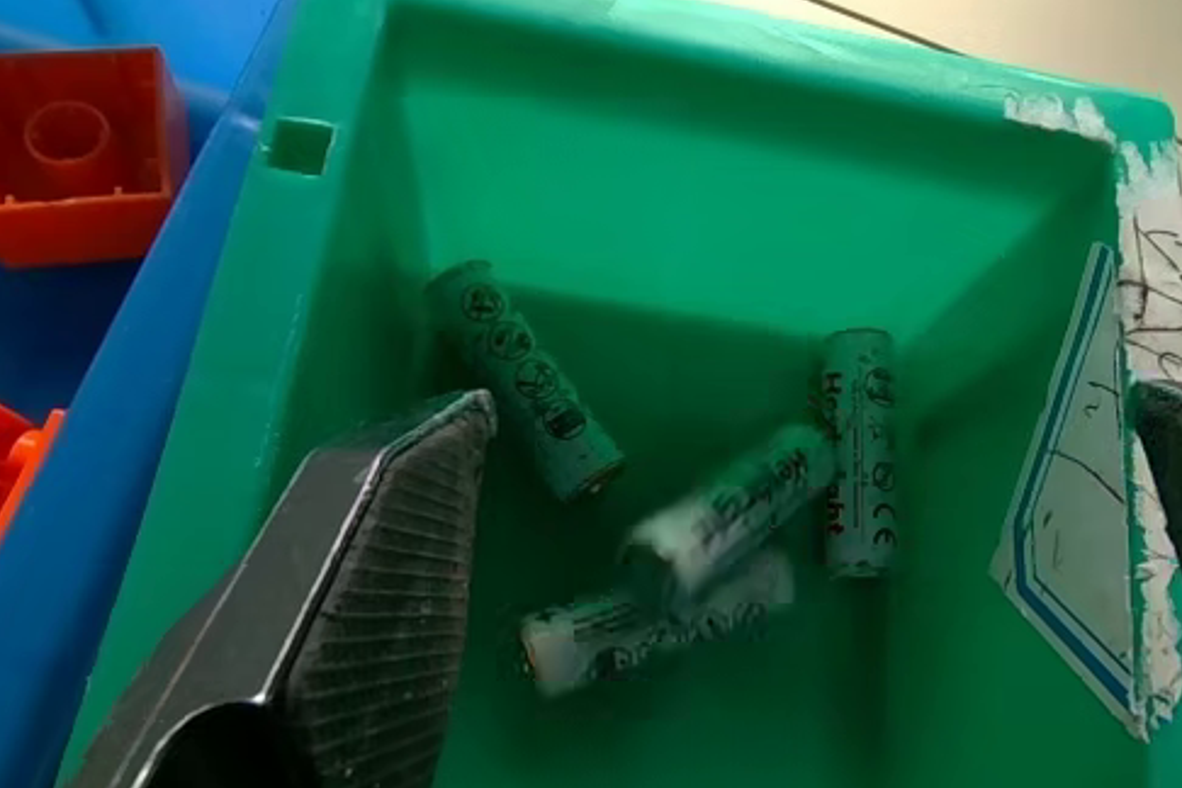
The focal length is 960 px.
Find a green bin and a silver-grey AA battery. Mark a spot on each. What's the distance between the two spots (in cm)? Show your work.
Green bin: at (682, 295), depth ≈ 19.4 cm
Silver-grey AA battery: at (575, 453), depth ≈ 17.5 cm
Offset in the image plane ≈ 3.6 cm
Depth offset = 19.4 - 17.5 = 1.9 cm
Straight-line distance = √(offset in the image plane² + depth offset²) = √(3.6² + 1.9²) = 4.1 cm
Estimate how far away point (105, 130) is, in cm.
15.9
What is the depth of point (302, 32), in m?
0.119
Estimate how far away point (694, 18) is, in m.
0.129
